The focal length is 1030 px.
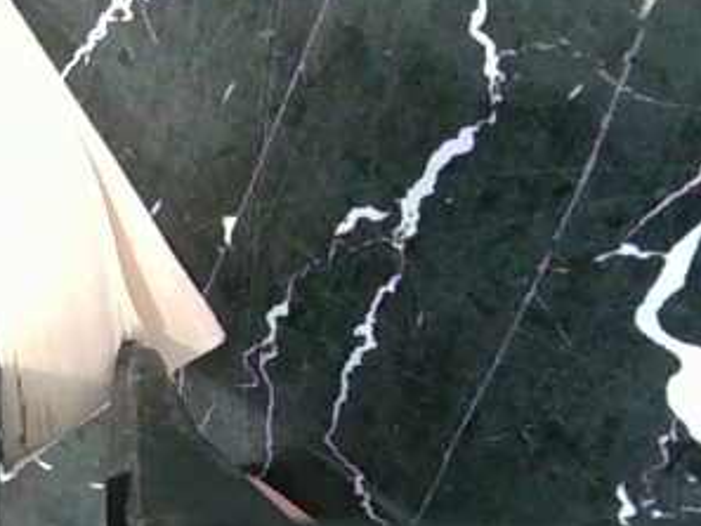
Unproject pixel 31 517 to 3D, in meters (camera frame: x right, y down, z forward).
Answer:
(-0.061, 0.049, 0.190)

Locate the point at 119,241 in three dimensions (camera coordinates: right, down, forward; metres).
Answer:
(-0.035, -0.003, 0.153)

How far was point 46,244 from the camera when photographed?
155 mm

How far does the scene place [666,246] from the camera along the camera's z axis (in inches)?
4.74

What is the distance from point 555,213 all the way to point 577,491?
0.036 meters

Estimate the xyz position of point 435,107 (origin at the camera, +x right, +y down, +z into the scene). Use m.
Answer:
(0.009, -0.018, 0.125)

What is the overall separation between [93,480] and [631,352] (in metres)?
0.096

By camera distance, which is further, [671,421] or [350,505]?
[350,505]

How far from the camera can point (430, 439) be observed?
143 mm

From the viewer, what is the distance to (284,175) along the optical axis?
13.7 centimetres

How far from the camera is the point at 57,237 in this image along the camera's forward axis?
154mm

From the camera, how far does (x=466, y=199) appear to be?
12.8cm

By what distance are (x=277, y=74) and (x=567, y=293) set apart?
0.044m

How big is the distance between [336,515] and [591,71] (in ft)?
0.245

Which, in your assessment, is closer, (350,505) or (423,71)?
(423,71)

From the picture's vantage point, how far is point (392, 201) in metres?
0.132

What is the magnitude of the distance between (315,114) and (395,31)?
0.015 metres

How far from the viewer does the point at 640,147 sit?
11.8cm

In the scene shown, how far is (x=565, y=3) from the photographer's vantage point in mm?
115
